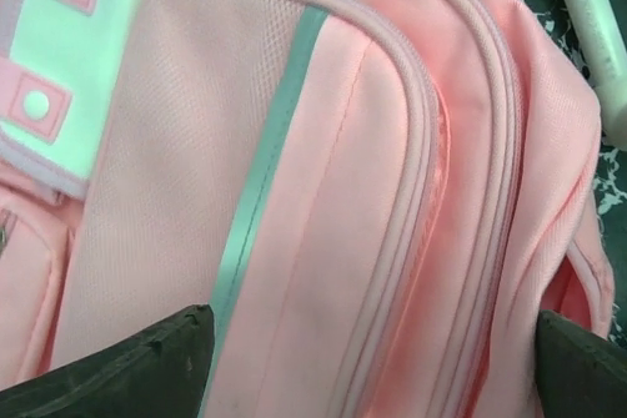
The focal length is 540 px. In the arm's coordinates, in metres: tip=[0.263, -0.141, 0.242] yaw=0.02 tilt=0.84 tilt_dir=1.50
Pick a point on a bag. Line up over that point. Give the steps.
Bag: at (271, 131)
Going straight down, the gripper lands at: (368, 318)
Offset right in the image ≈ -0.028 m
Offset up in the image ≈ 0.054 m
Image right, in the arm's axes = (cos(yaw), sin(yaw)) = (cos(0.02), sin(0.02)) = (1.000, 0.020)
Image up, in the arm's axes = (-sin(yaw), cos(yaw)) = (-0.020, 1.000)
Move = offset right * image right + offset up * image up = -0.028 * (1.000, 0.020) + 0.054 * (-0.020, 1.000) = (-0.029, 0.053) m
New position = tip + move = (0.263, -0.141) + (-0.029, 0.053) = (0.234, -0.088) m
Distance to move = sqrt((-0.029)^2 + 0.053^2) = 0.060 m
Lined up to begin with (within 0.02 m)? 0.060 >= 0.02, so no
